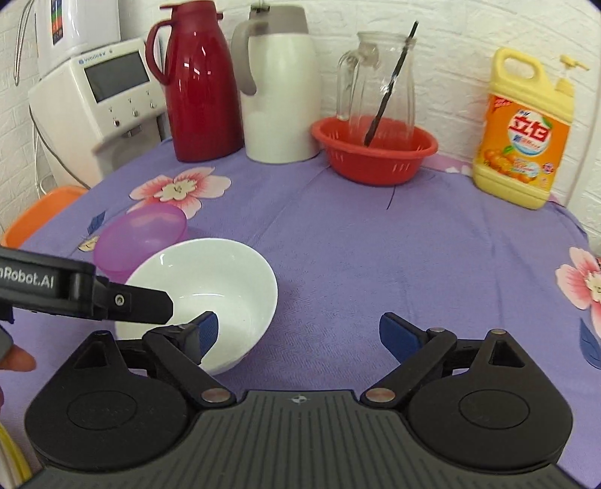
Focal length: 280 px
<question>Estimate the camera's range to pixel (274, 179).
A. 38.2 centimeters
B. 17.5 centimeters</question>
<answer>A.</answer>
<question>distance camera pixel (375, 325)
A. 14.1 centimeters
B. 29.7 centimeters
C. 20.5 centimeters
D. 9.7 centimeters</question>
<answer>C.</answer>
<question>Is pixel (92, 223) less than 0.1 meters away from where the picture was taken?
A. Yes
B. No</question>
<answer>B.</answer>
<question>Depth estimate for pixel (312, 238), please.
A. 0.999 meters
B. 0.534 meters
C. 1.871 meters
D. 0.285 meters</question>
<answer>D.</answer>
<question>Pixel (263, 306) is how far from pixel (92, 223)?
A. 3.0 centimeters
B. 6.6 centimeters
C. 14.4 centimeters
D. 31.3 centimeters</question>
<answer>D.</answer>
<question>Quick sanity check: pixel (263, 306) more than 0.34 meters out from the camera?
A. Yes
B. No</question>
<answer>B.</answer>
